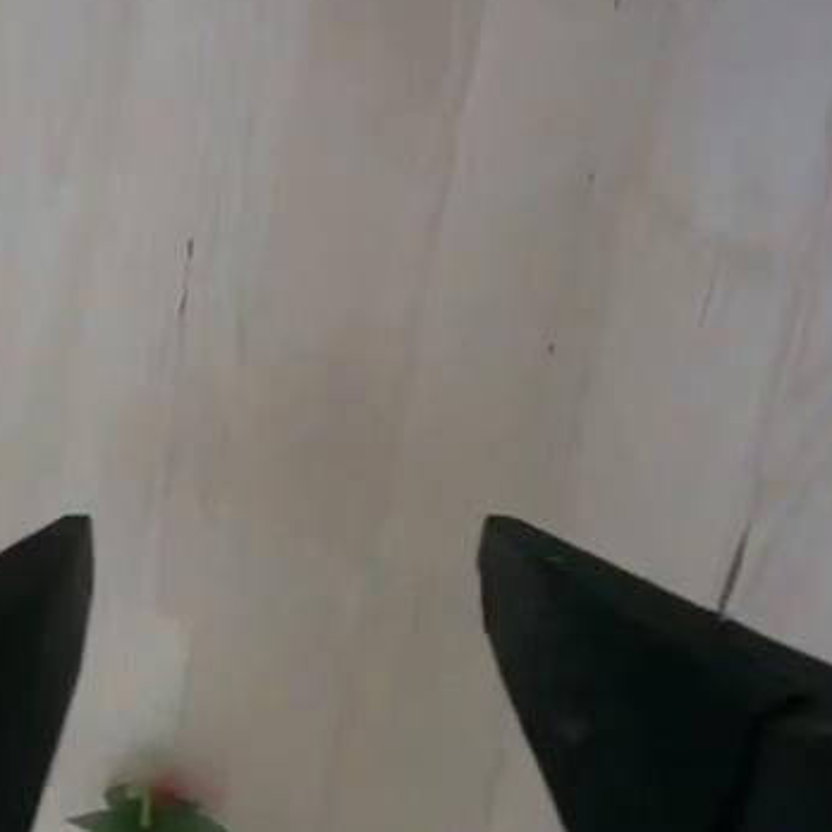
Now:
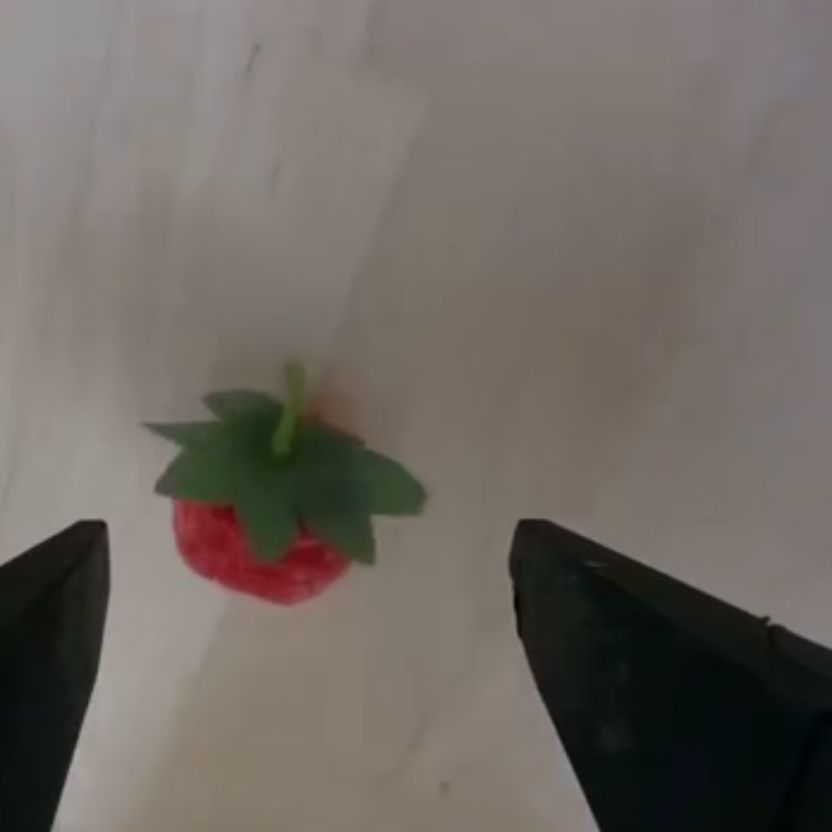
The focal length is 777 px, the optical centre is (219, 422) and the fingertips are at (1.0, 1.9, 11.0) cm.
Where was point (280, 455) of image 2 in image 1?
[146, 827]
